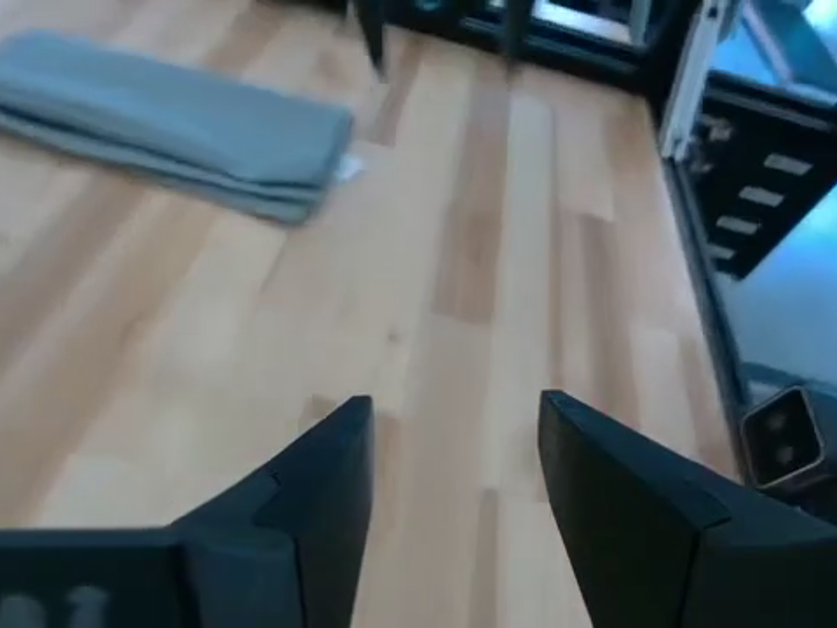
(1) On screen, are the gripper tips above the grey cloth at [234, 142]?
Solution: no
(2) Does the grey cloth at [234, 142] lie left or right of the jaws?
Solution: left
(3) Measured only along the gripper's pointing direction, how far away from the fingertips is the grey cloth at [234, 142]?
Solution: around 11.5 in
